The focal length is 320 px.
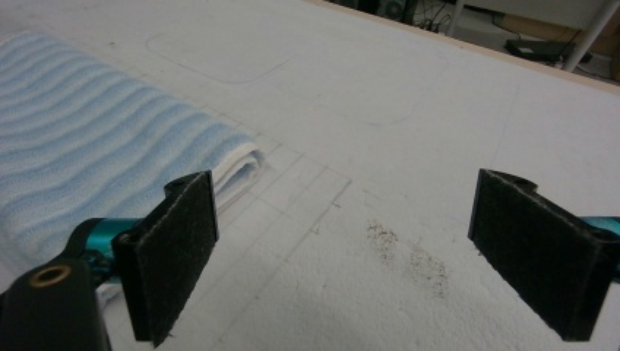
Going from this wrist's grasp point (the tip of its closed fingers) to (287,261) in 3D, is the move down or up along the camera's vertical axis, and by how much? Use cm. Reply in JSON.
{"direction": "down", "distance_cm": 3.6}

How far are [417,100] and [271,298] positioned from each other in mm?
214

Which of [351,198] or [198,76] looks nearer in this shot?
[351,198]

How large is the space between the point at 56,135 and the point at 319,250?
18.8 cm

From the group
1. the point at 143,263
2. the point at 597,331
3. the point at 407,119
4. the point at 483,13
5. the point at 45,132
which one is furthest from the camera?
the point at 483,13

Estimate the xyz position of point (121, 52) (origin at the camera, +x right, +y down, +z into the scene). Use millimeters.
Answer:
(-184, -123, 310)

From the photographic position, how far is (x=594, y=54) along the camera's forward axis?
1708 millimetres

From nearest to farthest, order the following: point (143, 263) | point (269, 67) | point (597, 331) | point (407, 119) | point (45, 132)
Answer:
point (143, 263), point (597, 331), point (45, 132), point (407, 119), point (269, 67)

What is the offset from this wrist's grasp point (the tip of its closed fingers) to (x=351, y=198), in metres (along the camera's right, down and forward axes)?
(0.018, 0.005, 0.087)

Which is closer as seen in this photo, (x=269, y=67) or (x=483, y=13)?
(x=269, y=67)

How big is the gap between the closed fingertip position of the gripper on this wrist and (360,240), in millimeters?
74

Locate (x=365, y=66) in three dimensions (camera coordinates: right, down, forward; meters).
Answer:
(0.056, -0.110, 0.319)

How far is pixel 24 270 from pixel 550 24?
2.31 m

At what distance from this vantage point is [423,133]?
0.25 meters

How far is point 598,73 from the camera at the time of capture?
156.0 cm

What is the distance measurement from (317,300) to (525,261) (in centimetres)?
9.9

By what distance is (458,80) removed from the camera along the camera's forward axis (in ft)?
1.03

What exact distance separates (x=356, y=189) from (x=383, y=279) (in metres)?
0.06

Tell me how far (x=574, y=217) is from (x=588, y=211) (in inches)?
7.00

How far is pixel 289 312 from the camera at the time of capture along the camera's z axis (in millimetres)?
148

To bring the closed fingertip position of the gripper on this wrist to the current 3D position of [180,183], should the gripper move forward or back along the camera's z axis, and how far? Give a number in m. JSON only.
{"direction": "back", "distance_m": 0.023}

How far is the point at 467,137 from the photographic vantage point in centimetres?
24.8

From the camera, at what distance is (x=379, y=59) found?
1.090 feet

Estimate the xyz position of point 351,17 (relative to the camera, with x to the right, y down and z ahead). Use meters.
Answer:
(0.055, -0.202, 0.403)

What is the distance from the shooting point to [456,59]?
1.125ft

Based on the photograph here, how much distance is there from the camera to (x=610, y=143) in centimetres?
24.7

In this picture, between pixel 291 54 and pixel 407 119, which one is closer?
pixel 407 119
